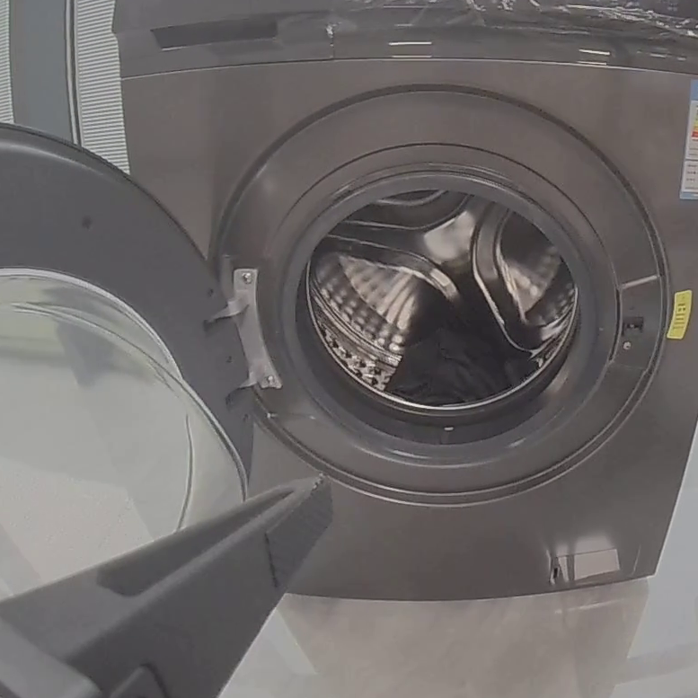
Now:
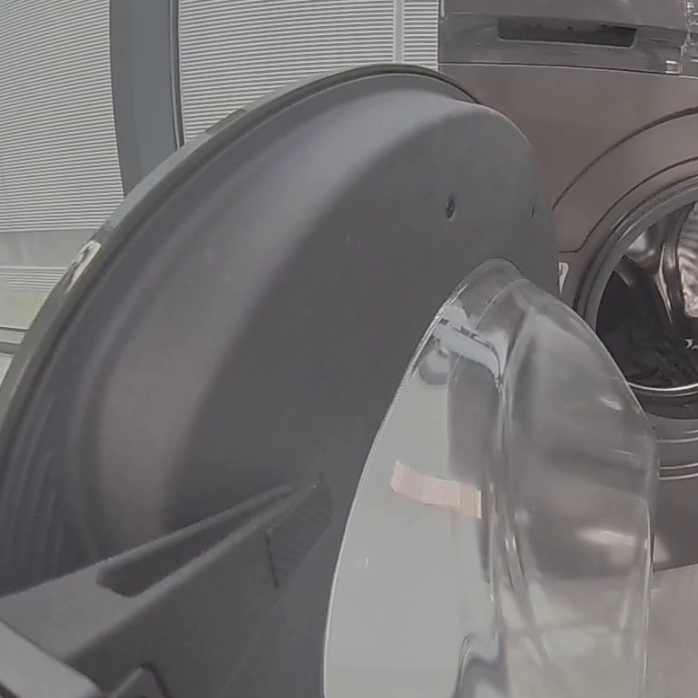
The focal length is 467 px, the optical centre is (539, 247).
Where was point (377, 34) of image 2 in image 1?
hidden
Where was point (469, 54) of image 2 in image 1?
[140, 67]
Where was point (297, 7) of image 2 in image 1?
hidden
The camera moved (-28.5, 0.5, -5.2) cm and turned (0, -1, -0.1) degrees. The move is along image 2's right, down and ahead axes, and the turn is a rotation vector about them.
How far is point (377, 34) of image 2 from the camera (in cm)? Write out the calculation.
Match in image 1: hidden, so can't triangulate
Depth ≈ 93.7 cm
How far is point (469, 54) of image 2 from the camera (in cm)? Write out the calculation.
Match in image 1: (140, 67)
Lens distortion: too large to triangulate
Depth ≈ 37.5 cm
